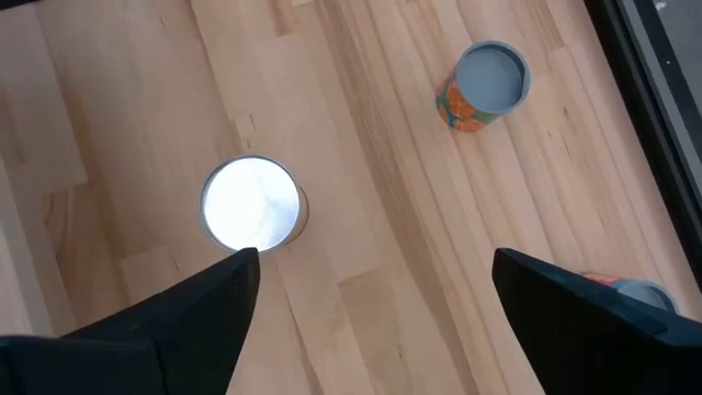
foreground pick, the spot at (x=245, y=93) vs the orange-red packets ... no orange-red packets in this image
the spot at (x=386, y=272) z-depth (cm) ... 33.9
